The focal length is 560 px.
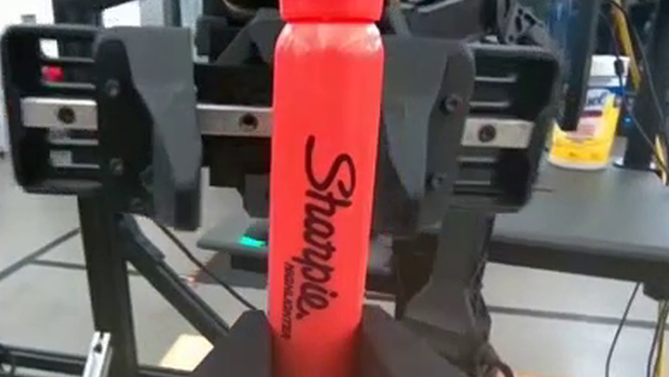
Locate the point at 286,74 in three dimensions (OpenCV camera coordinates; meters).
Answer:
(-0.008, -0.017, 0.085)

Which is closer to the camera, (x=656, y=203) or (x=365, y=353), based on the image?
(x=365, y=353)

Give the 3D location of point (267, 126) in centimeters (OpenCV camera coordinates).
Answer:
(-2.3, -2.1, 19.0)

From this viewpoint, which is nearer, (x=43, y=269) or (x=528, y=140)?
(x=528, y=140)

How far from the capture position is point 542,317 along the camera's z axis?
105.25 inches

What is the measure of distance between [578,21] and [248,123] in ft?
2.243

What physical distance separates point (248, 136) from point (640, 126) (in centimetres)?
117.9

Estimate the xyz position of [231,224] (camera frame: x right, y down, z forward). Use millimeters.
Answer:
(-198, 69, 1045)

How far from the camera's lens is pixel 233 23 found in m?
0.204

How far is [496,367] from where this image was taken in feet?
1.832

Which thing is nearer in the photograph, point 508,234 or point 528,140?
point 528,140

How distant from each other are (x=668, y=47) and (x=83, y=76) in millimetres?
1217

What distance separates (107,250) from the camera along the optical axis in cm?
55.4

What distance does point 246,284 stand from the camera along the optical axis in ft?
3.254

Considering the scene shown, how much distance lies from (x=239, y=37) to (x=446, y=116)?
0.074m

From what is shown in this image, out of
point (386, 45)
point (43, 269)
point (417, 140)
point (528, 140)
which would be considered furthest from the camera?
point (43, 269)

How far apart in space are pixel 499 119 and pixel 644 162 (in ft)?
3.789

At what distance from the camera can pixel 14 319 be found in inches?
92.74

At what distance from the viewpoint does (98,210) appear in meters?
0.541

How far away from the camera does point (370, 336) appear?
0.091m

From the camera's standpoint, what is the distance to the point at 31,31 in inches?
6.57

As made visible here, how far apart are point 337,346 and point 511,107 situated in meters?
0.141

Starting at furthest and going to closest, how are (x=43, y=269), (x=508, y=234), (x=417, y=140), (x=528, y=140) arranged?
(x=43, y=269), (x=508, y=234), (x=528, y=140), (x=417, y=140)
